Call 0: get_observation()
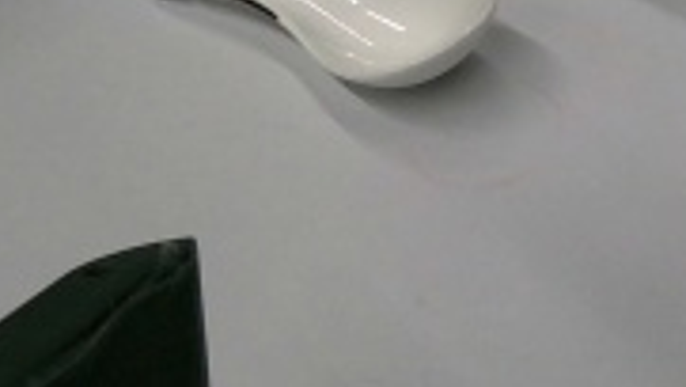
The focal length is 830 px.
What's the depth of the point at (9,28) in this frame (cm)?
approximately 29.9cm

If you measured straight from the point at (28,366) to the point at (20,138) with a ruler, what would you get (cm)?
approximately 19.8cm

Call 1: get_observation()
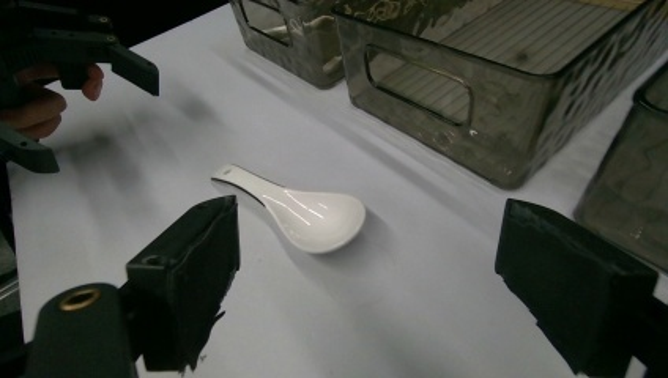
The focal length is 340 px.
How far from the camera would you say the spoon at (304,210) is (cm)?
approximately 20.7cm

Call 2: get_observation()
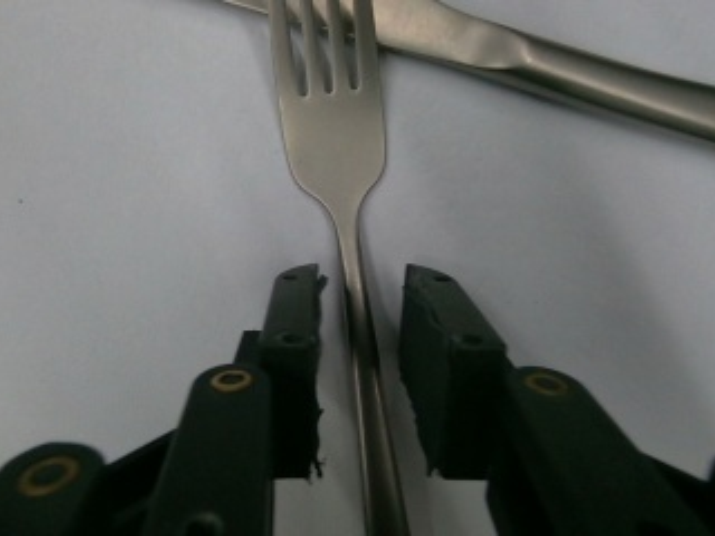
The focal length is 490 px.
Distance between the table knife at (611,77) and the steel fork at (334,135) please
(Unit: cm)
approximately 6.2cm

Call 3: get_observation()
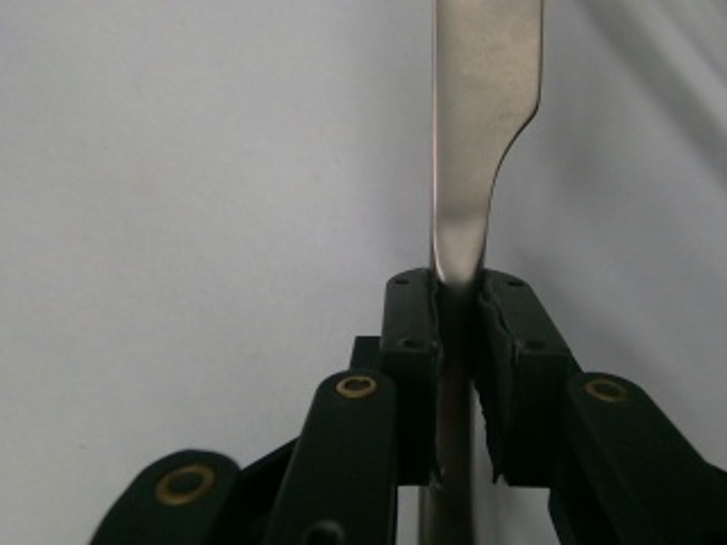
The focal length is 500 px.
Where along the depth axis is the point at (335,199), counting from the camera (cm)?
approximately 13.6cm

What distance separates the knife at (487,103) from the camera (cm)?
approximately 8.6cm

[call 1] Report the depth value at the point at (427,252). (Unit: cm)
approximately 18.5cm

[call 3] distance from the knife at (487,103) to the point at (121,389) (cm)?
approximately 12.6cm

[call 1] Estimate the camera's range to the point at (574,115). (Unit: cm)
approximately 19.0cm

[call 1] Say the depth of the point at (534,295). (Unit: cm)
approximately 8.1cm

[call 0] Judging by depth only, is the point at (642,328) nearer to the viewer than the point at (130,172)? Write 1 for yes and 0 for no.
1

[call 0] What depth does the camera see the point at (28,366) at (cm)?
approximately 6.9cm

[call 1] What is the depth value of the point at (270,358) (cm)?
approximately 16.6cm

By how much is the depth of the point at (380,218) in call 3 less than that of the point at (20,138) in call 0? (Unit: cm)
12.0cm

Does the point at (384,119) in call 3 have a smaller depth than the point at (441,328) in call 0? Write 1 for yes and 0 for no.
1

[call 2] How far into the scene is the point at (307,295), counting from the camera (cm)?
approximately 8.3cm

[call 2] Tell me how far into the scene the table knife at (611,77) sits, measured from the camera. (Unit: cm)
approximately 11.1cm

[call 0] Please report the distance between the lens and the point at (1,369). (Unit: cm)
approximately 6.9cm

